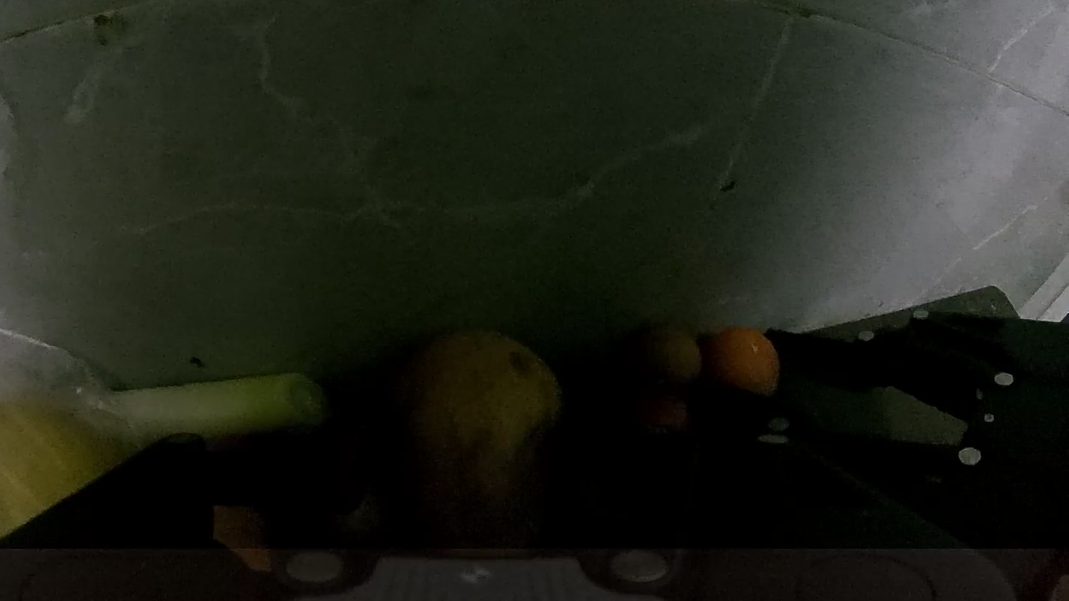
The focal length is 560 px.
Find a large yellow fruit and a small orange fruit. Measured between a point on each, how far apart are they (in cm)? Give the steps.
Large yellow fruit: at (478, 396), depth ≈ 13.8 cm
Small orange fruit: at (739, 356), depth ≈ 18.8 cm
Gap across the image ≈ 9.6 cm
Depth gap = 18.8 - 13.8 = 5.0 cm
Distance = sqrt(gap across the image^2 + depth gap^2) = sqrt(9.6^2 + 5.0^2) = 10.8 cm
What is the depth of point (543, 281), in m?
0.151
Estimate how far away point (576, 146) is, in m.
0.117
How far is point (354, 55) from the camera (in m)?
0.091
